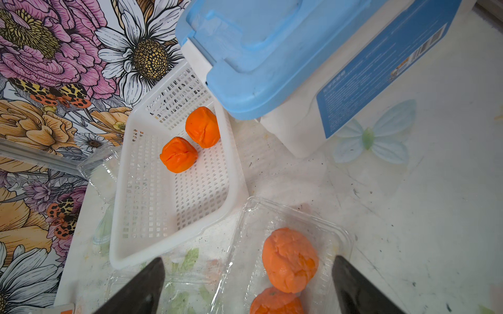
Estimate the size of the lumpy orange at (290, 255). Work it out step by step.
Physical size ≈ 6.3 cm
Endpoints: (271, 282), (305, 237)
Apparent size = √((305 - 271)² + (282 - 237)²) = 56 px
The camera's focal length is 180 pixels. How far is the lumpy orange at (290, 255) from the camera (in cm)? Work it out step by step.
Depth = focal length × physical size / apparent size = 180 × 6.3 / 56 = 20.2 cm
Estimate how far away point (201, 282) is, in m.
0.307
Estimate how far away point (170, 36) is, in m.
0.405
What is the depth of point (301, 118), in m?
0.190
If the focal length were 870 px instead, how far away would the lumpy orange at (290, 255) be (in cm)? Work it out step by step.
Depth = focal length × physical size / apparent size = 870 × 6.3 / 56 = 97.9 cm
